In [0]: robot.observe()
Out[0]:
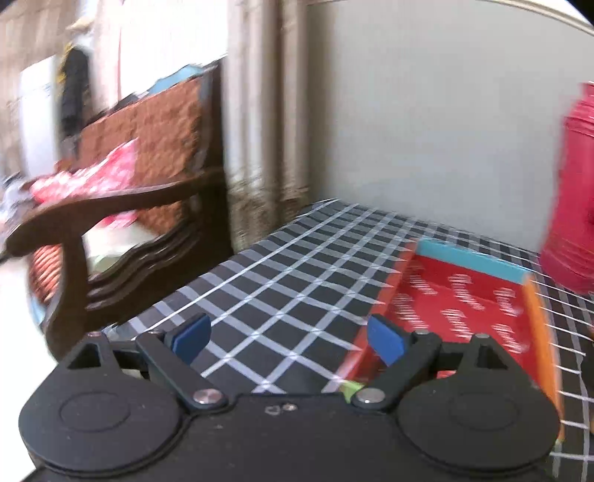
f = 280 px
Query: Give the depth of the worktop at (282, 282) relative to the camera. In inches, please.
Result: 13.8
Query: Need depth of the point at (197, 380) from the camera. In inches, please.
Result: 2.6
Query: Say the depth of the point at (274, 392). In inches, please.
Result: 8.2
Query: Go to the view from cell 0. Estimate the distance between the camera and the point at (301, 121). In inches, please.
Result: 23.1
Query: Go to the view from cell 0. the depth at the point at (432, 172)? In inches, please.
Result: 20.5
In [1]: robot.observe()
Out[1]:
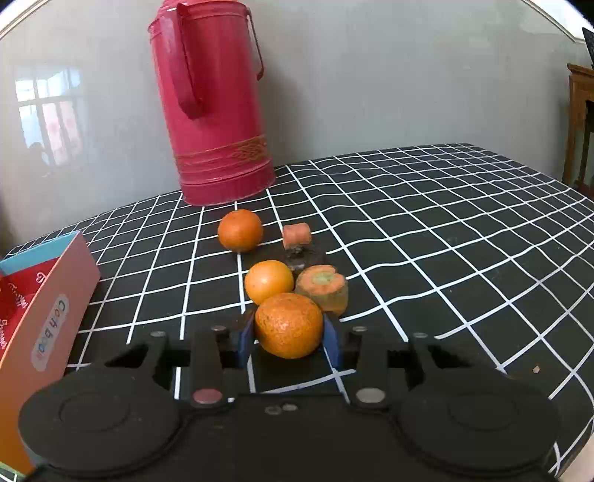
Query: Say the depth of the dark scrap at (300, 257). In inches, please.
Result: 8.1
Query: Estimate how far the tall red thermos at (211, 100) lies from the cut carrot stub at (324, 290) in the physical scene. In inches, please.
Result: 10.9
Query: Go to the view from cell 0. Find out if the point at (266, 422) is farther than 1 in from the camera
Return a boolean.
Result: True
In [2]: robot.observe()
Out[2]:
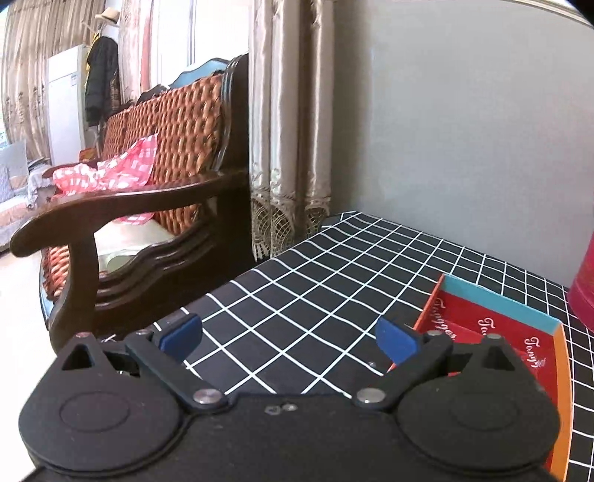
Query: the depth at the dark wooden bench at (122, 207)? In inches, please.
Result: 18.4
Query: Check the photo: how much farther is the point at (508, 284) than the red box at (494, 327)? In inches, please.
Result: 4.1
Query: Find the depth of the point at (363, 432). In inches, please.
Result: 1.9
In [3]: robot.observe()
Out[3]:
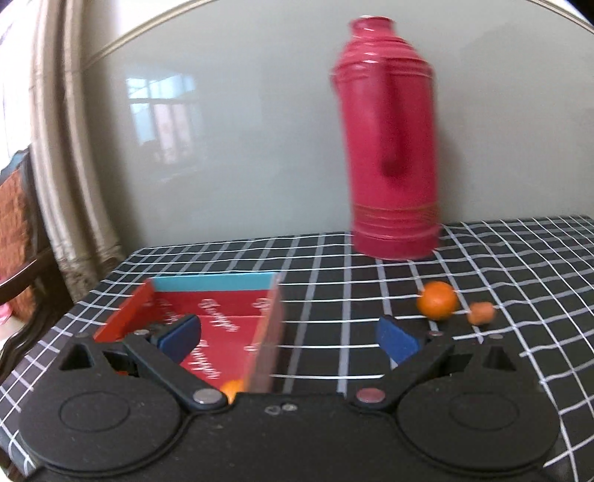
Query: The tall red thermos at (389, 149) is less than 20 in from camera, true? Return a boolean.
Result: True
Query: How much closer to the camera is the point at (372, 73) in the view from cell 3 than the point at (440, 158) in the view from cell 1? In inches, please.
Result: 7.2
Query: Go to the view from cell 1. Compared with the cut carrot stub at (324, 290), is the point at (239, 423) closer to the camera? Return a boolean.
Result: True
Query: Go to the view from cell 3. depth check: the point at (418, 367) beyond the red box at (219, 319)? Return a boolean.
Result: False
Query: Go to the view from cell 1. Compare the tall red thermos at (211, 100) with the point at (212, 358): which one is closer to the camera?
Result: point at (212, 358)
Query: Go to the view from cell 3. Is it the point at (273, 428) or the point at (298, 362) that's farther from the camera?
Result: point at (298, 362)
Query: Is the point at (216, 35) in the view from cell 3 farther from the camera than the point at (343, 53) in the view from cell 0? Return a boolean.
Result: False
